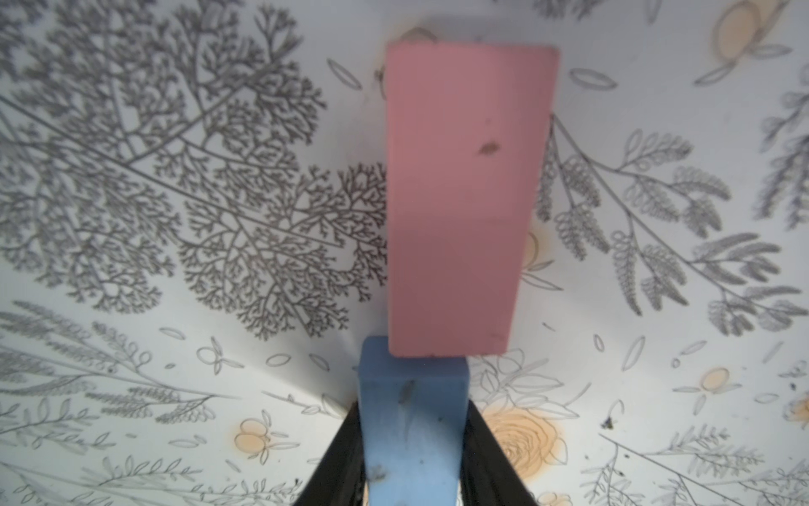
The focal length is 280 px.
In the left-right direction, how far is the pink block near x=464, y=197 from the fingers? right by 1.1 cm
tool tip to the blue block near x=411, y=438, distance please approximately 1.7 cm
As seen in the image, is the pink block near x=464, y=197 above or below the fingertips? above
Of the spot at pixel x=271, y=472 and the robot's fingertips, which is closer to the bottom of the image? the spot at pixel x=271, y=472
